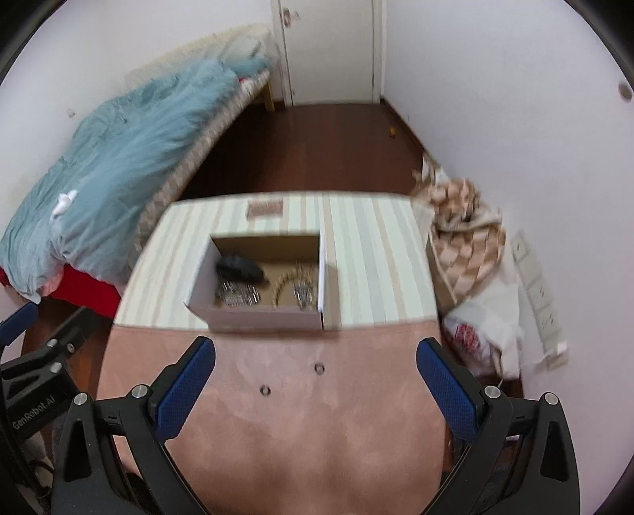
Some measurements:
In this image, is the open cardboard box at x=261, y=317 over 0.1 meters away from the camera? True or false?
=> true
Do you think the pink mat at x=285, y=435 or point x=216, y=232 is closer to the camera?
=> the pink mat at x=285, y=435
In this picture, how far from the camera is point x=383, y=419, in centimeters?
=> 25.9 centimeters
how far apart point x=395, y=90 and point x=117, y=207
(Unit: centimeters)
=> 207.3 centimeters
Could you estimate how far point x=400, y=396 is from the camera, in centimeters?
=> 27.4 centimeters
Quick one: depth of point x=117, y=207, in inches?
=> 15.9 inches
